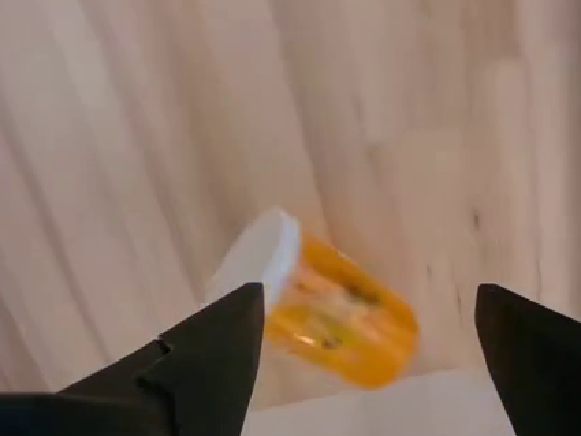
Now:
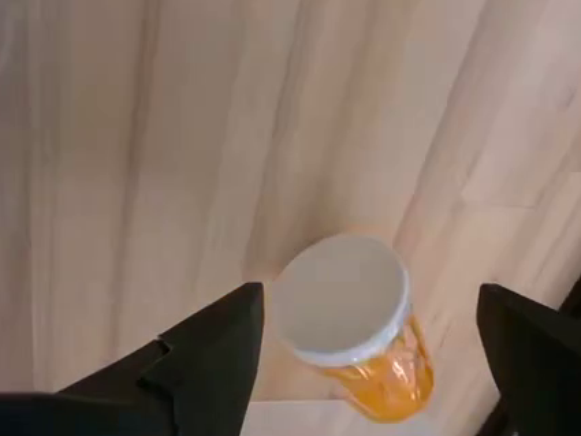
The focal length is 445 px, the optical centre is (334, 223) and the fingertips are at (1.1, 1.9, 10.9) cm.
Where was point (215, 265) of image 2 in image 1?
[156, 273]
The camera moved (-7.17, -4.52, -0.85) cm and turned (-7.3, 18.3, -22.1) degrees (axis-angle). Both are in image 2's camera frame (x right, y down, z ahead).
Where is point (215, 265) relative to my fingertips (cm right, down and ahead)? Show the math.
Match in image 1: (156, 273)
Lens distortion: small
Without the rotation = (156, 273) rotated by (7.3, -18.3, 22.1) degrees = (-34, 104)
Disparity in x = -34 - 215 = -249 px
Pixels from centre = -34 - 334 = -368 px
Depth = (focal length * move right - pixels from centre * move ahead) / disparity = (445 * (-7.17) - (-368) * (-0.85)) / (-249) = (-3190.65 - 312.8) / (-249) = -3503.45 / (-249) = 14.1 cm
Right of the camera = (x - centre x) * depth / focal length = (215 - 334) * 14.1 / 445 = -3.8 cm
Down from the camera = (y - centre y) * depth / focal length = (265 - 223) * 14.1 / 445 = 1.3 cm
From the fingertips = (right, down, depth) - fingertips = (-3.8, 1.3, 14.1) - (1.1, 1.9, 10.9) = (-4.9, -0.6, 3.2) cm
Would the fingertips close on that exact spot? no
